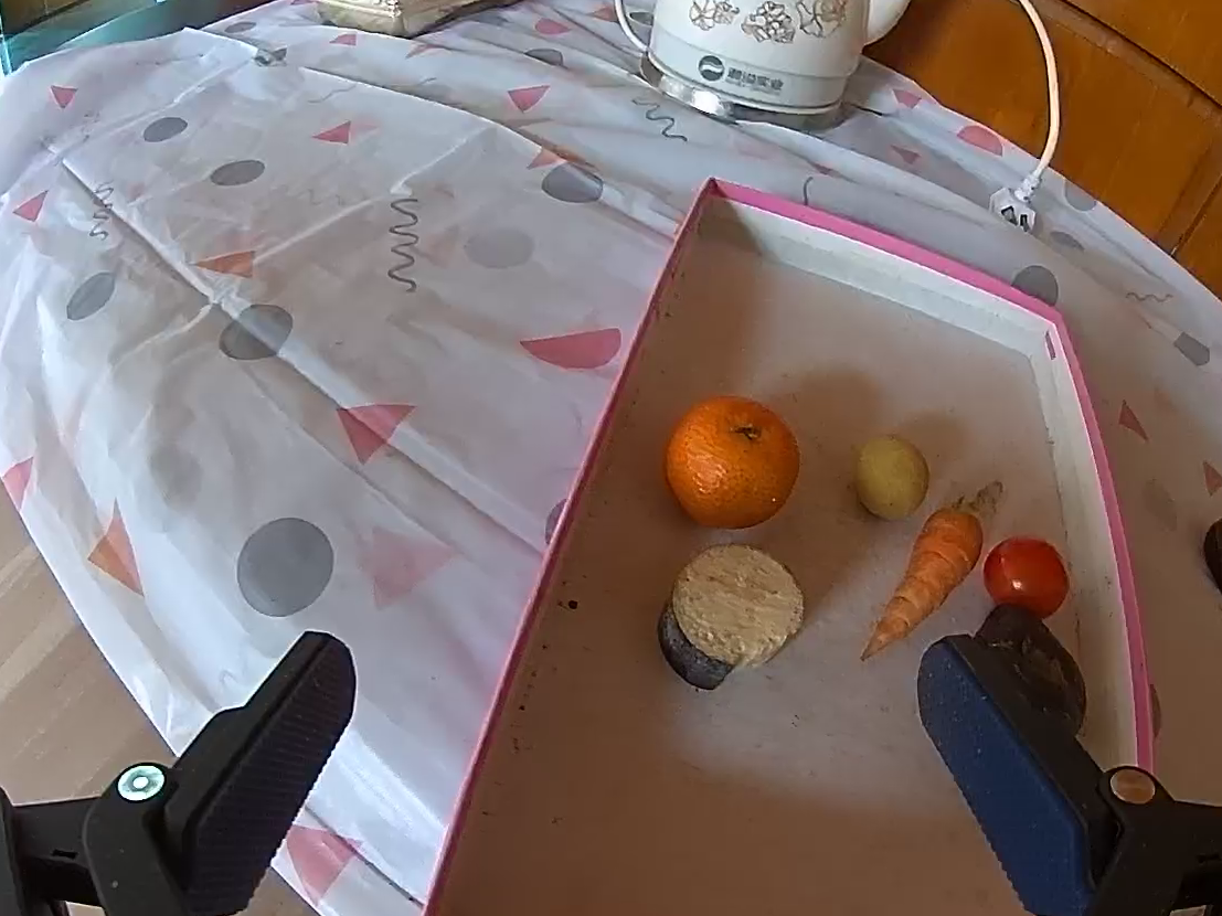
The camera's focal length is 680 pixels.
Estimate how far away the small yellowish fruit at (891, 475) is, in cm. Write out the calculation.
True span ≈ 2.7 cm
Endpoints: (891, 436), (891, 519)
Span in pixels = 519 - 436 = 83 px
Depth = focal length * true span / span in pixels = 680 * 2.7 / 83 = 22.1 cm
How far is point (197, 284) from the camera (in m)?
0.237
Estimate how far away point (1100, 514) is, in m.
0.212
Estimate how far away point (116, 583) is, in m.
0.177
